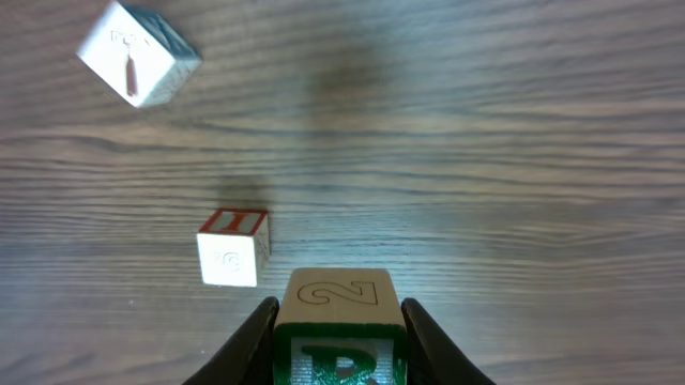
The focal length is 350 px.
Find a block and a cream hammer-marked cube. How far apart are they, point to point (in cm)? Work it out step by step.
Block: at (338, 327), depth ≈ 7.5 cm
Cream hammer-marked cube: at (134, 51), depth ≈ 14.5 cm
Difference in the image plane ≈ 12.4 cm
Depth difference = 14.5 − 7.5 = 7.0 cm
Total distance = √(difference in the image plane² + depth difference²) = √(12.4² + 7.0²) = 14.2 cm
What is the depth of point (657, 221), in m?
0.19
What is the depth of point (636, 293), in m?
0.21
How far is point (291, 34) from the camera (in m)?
0.17
